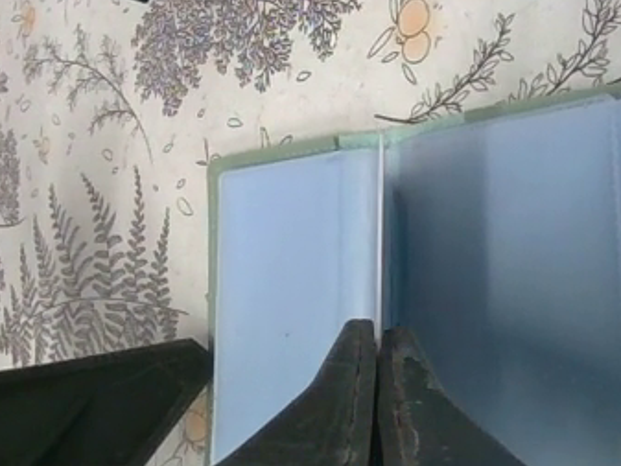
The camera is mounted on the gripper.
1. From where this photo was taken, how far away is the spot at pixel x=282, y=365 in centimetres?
18.1 cm
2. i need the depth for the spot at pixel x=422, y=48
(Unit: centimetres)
18.6 cm
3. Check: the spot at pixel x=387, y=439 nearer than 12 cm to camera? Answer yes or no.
yes
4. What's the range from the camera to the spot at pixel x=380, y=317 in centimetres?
15.5 cm
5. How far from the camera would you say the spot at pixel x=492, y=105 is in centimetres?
16.9 cm
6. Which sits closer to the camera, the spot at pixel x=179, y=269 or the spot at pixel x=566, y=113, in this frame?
the spot at pixel x=566, y=113
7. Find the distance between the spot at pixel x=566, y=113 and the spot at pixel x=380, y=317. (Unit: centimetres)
5.2 cm
